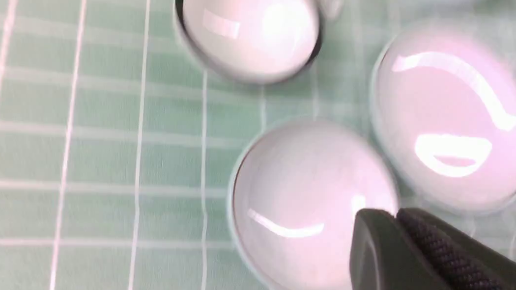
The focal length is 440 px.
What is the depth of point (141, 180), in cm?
29.4
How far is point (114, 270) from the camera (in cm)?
27.8
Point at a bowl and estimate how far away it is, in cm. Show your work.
Position in the image: (310, 204)
Edge pixels: (264, 284), (347, 129)
Size in pixels = √((347 − 264)² + (284 − 129)²) = 176 px
Real size ≈ 13.8 cm
Depth = focal length × real size / size in pixels = 440 × 13.8 / 176 = 34.5 cm
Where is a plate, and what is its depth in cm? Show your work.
Position in the image: (453, 116)
Edge pixels: (400, 32), (508, 204)
Size in pixels = √((508 − 400)² + (204 − 32)²) = 203 px
Real size ≈ 17.6 cm
Depth = focal length × real size / size in pixels = 440 × 17.6 / 203 = 38.1 cm
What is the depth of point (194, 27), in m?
0.295
